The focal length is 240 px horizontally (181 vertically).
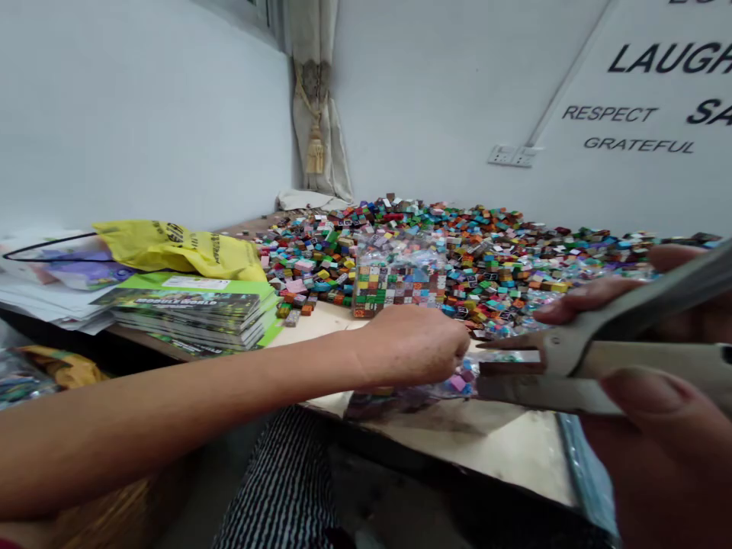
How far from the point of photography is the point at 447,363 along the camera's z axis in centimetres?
16.8

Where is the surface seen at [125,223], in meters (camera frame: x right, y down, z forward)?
(-0.516, -0.145, 0.490)

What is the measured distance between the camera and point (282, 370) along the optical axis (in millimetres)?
135

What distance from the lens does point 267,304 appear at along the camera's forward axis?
0.460 metres

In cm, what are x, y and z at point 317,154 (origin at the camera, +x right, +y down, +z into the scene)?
(-23.8, -75.5, 115.8)

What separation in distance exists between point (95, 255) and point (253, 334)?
0.416 metres

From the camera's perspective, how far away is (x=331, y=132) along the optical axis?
3.721 ft

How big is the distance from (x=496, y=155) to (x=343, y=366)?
4.258ft

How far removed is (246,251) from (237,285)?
0.528 ft

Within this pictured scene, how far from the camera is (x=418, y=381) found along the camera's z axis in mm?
157

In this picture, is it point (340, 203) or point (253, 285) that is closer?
point (253, 285)

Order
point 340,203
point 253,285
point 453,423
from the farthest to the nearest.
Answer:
1. point 340,203
2. point 253,285
3. point 453,423

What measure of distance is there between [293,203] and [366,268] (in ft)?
3.005

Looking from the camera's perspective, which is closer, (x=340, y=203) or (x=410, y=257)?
(x=410, y=257)

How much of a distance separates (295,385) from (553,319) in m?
0.149

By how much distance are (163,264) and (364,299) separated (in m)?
0.431

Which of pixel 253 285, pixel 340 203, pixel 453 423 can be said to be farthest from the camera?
pixel 340 203

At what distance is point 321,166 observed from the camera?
3.964 feet

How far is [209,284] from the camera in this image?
1.539 feet

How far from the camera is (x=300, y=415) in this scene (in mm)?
432

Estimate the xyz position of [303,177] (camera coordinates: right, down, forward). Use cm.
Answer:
(-33.7, -68.2, 128.2)

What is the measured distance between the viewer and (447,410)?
282 mm
